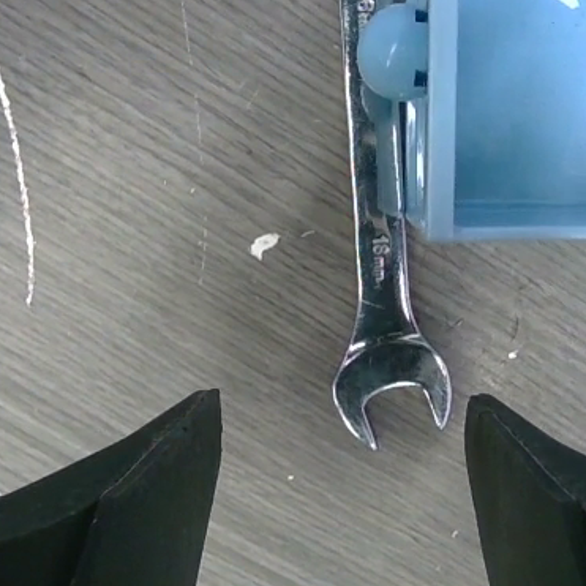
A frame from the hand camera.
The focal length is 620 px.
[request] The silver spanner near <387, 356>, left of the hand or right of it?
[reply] right
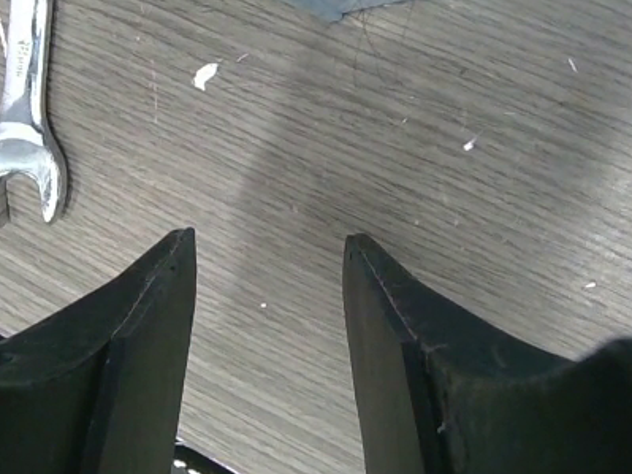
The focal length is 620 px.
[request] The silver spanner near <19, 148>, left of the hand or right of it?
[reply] left
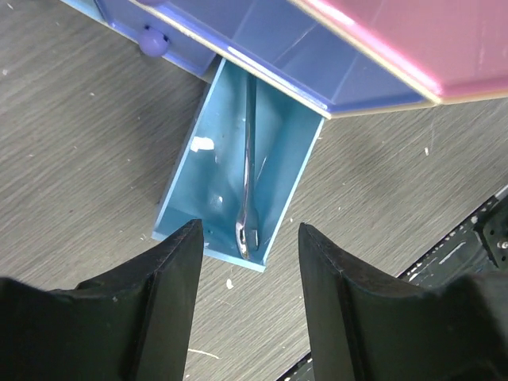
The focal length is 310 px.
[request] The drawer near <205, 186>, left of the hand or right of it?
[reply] left
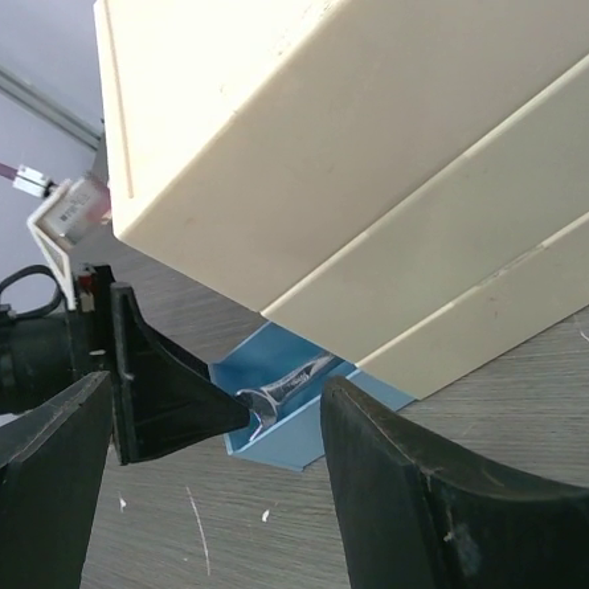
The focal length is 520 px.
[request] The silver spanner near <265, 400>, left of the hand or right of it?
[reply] right
